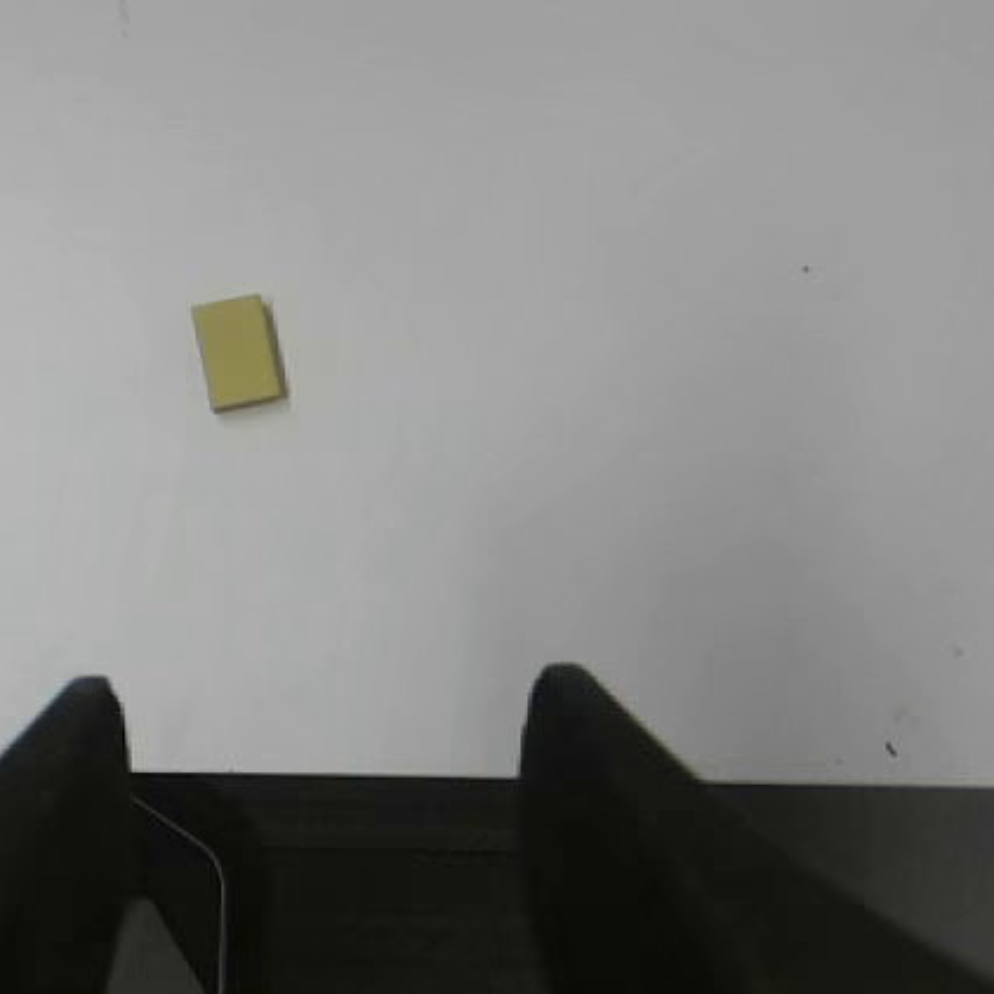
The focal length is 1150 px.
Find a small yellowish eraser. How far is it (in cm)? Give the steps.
Pixel: (234, 330)
Endpoints: (228, 299), (249, 403)
Size in pixels = √((249 - 228)² + (403 - 299)²) = 106 px
True size ≈ 3.1 cm
Depth = focal length · true size / size in pixels = 1150 · 3.1 / 106 = 33.6 cm
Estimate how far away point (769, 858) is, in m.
0.084
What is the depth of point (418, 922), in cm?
100.7
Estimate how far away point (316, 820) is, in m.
1.006
